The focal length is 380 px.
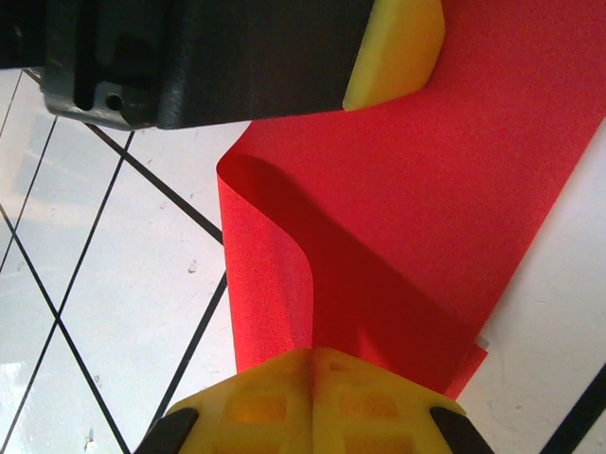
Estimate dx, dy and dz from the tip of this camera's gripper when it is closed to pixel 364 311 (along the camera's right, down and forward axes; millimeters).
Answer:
(14, -13, 4)

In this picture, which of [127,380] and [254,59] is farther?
[127,380]

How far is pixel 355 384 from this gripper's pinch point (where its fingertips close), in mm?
24

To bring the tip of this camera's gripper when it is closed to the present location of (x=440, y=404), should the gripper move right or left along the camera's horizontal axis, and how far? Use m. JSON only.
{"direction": "right", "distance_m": 0.022}

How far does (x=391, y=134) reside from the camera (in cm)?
9.9

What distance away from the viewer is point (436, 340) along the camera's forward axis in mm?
87

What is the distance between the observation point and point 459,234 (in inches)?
3.42

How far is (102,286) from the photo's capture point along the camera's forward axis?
184 mm

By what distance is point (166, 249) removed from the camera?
15.7 cm

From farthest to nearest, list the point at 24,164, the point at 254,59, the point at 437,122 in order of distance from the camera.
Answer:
1. the point at 24,164
2. the point at 437,122
3. the point at 254,59

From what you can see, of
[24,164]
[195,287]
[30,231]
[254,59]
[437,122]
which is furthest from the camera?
[24,164]

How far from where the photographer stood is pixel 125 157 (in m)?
0.188

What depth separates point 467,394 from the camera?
0.084 metres

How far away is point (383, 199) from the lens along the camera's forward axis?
0.098 m

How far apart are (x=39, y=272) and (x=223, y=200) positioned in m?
0.171

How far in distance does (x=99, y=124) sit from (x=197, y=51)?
26 millimetres

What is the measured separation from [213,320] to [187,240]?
35mm

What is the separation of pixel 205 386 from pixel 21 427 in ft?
0.533

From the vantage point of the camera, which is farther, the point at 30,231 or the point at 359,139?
the point at 30,231

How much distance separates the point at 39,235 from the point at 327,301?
22.2 cm

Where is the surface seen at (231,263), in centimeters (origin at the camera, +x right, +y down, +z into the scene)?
(-2.3, 1.1, 12.2)

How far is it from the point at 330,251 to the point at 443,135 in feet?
0.138

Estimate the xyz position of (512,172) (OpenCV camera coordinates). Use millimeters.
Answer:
(47, -13, 83)

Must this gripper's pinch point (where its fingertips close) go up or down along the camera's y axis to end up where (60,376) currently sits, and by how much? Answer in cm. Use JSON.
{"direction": "down", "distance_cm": 4.3}

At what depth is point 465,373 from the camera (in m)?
0.085

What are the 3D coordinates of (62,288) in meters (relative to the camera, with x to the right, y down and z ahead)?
(-0.136, 0.032, 0.209)

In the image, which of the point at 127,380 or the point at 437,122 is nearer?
the point at 437,122
